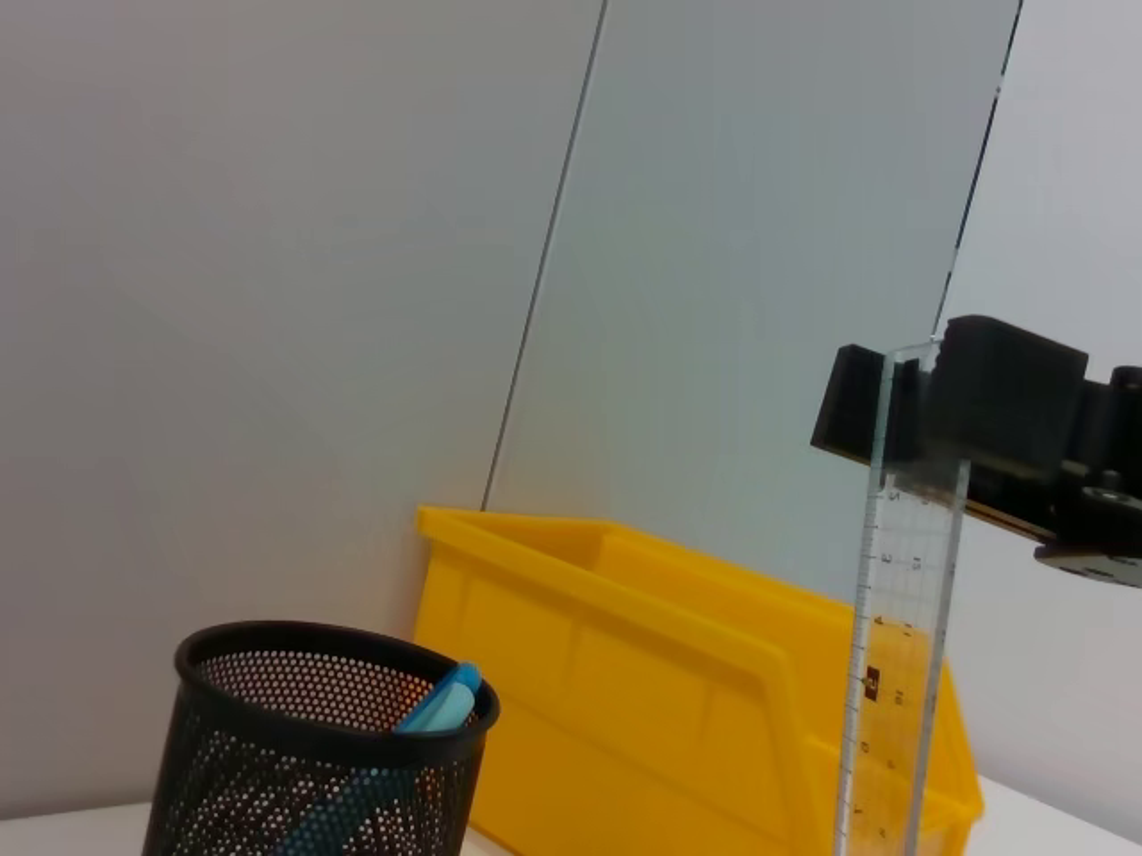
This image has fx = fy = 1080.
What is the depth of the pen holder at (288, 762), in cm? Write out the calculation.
Real size ≈ 7.5 cm
Edge pixels: (168, 739), (484, 739)
Size in the image = 484 - 168 = 316 px
Depth = focal length * real size / size in the image = 1080 * 7.5 / 316 = 25.6 cm
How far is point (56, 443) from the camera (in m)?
0.360
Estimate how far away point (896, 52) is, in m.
0.671
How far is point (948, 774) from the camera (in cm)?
45.0
